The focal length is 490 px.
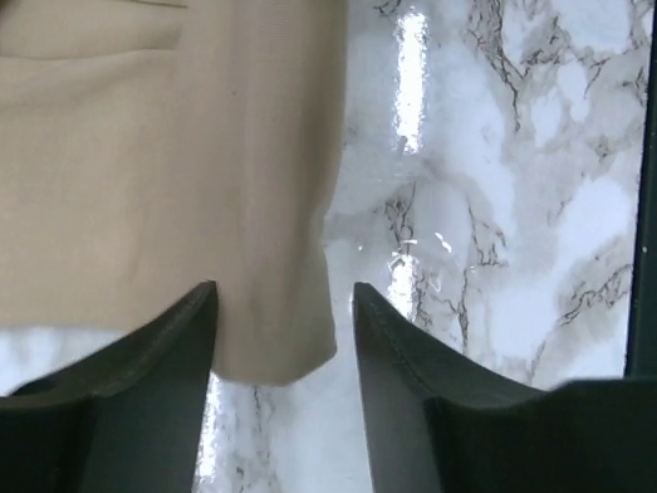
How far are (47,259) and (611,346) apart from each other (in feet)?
0.835

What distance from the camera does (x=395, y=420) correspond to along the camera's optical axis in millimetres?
85

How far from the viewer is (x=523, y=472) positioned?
0.043m

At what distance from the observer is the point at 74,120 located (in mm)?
197

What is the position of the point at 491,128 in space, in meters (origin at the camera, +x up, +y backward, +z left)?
(0.053, -0.223, -0.073)

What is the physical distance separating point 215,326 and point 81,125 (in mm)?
117

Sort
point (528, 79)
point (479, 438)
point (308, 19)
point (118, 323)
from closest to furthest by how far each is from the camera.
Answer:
point (479, 438) < point (308, 19) < point (118, 323) < point (528, 79)

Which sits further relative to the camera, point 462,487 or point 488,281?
point 488,281

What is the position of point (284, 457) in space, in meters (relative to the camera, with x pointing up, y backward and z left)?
(-0.094, -0.221, 0.020)

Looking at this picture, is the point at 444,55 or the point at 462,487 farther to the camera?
the point at 444,55

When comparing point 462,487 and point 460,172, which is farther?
point 460,172

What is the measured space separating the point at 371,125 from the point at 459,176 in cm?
4.6

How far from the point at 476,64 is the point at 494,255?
86mm

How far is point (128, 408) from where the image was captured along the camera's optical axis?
2.90 inches

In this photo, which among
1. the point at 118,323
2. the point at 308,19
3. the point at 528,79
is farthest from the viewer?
the point at 528,79

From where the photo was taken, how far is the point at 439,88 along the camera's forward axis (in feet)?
0.721

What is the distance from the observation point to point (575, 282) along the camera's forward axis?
0.231 metres

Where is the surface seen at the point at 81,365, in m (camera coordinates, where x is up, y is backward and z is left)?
(-0.021, -0.085, 0.043)

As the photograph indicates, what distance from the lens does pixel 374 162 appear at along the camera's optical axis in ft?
0.716

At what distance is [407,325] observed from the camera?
0.108 metres

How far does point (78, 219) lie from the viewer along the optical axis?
199 mm

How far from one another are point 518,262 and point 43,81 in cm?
22.0

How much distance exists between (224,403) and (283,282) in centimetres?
8.7
